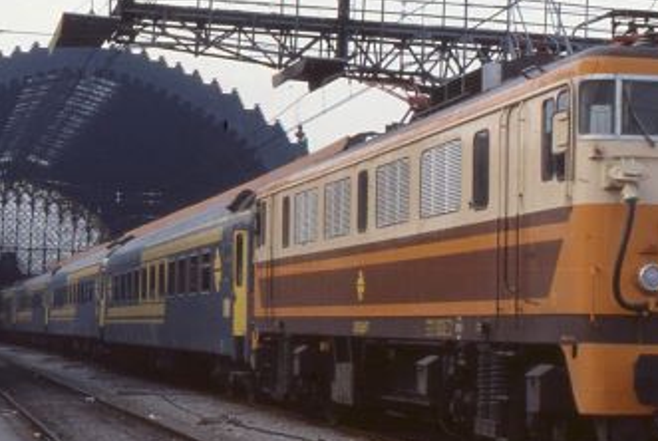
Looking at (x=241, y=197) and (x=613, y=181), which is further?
(x=241, y=197)

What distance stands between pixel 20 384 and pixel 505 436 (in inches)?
933

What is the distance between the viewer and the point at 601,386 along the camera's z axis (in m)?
12.1

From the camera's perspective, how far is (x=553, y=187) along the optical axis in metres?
12.9

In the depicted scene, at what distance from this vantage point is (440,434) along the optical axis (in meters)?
20.5

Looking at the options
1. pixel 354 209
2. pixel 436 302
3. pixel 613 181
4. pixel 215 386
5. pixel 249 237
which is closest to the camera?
pixel 613 181

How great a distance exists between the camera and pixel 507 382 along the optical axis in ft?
46.8

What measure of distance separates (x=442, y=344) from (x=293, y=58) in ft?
54.9

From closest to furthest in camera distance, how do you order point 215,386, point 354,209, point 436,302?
1. point 436,302
2. point 354,209
3. point 215,386

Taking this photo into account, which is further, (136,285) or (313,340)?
(136,285)

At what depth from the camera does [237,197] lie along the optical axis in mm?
27473

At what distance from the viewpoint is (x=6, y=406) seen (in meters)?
27.1

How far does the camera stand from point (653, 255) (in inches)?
488

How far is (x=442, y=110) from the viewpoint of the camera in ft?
54.7

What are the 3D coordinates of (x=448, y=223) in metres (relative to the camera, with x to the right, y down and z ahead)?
(1.18, 0.03, 15.43)

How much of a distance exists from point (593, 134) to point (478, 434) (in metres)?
3.46

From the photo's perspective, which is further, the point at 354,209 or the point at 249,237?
the point at 249,237

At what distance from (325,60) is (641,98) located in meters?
18.2

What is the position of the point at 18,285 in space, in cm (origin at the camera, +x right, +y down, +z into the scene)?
(-1559, 324, 7930)

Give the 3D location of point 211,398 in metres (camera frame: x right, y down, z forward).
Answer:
(-2.19, 3.33, 29.34)

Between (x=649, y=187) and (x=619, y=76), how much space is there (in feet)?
3.11

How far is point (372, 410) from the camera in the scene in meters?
21.1

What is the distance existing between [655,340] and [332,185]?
7.99 meters
